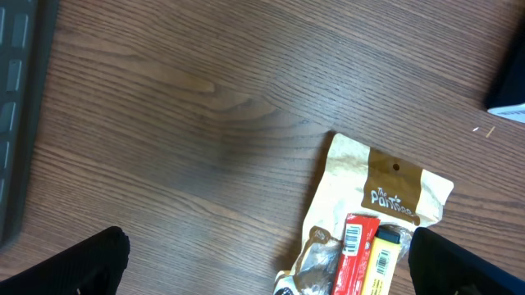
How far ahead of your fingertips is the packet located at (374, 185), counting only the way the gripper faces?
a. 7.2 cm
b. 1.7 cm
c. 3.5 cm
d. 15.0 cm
d
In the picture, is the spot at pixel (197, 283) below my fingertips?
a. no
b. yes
b
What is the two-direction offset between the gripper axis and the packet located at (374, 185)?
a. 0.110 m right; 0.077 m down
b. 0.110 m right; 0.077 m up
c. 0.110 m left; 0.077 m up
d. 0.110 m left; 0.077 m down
a
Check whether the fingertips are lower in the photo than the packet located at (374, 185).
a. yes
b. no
a
